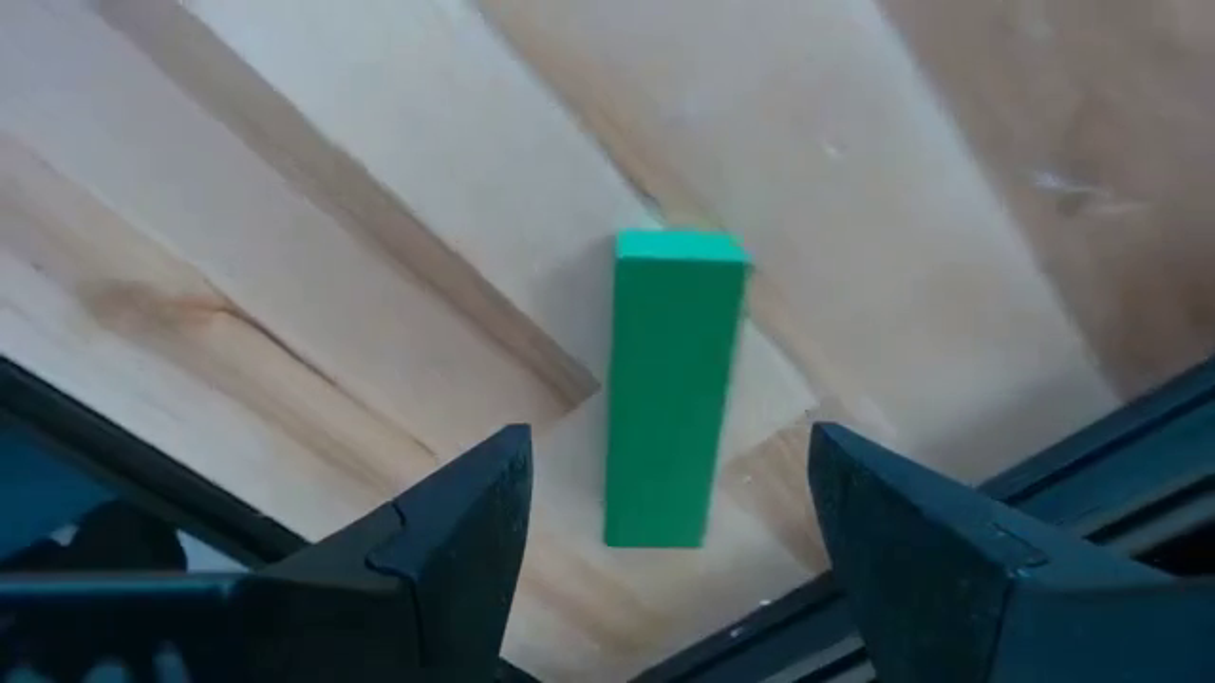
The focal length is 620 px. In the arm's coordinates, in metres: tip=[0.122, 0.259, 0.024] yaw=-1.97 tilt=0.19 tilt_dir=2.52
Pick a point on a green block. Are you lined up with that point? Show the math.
Green block: pixel (680, 268)
Going straight down, the gripper lands at: (675, 367)
Offset right in the picture ~ 0.000 m
Offset up in the picture ~ 0.023 m
Picture right, in the arm's axes = (cos(yaw), sin(yaw)) = (cos(-1.97), sin(-1.97)) = (-0.389, -0.921)
Picture up, in the arm's axes = (-sin(yaw), cos(yaw)) = (0.921, -0.389)
Move = offset right * picture right + offset up * picture up = 0.000 * (-0.389, -0.921) + 0.023 * (0.921, -0.389) = (0.021, -0.009) m
Goal = tip + move = (0.122, 0.259) + (0.021, -0.009) = (0.143, 0.250) m
Length of the move = sqrt(0.021**2 + (-0.009)**2) = 0.023 m
Lined up (within 0.02 m)? 0.023 >= 0.02, so no
